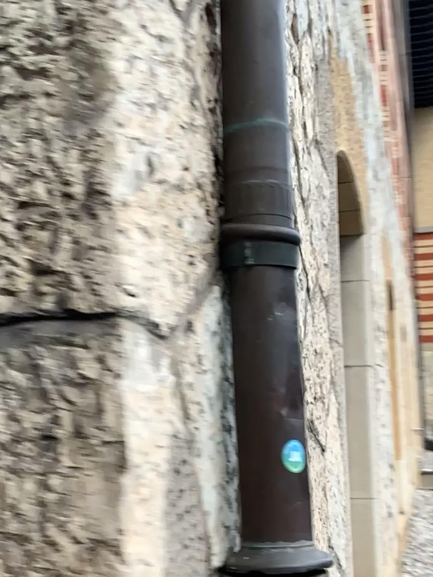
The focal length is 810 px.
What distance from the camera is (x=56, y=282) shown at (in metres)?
0.85

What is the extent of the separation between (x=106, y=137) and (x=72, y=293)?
174 mm

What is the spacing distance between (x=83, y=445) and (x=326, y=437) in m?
1.73

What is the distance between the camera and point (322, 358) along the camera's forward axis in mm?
2564

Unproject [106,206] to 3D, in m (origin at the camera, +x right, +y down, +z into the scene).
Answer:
(-0.12, -0.09, 0.86)

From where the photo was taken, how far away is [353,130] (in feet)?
12.3

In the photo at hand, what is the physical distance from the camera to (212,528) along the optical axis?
1049mm

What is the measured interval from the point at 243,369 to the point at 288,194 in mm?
262

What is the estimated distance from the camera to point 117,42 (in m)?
0.90

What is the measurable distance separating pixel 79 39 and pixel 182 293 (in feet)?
1.06

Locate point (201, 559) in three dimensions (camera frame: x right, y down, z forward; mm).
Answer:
(-19, 343, 1014)

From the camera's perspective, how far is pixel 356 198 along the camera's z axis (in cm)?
376

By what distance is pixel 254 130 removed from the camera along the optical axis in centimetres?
117

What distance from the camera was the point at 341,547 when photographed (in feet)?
8.32

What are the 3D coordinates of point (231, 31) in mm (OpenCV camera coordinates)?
(22, -379, 1220)

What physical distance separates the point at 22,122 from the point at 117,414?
334 millimetres

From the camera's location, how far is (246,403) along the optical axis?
3.69ft
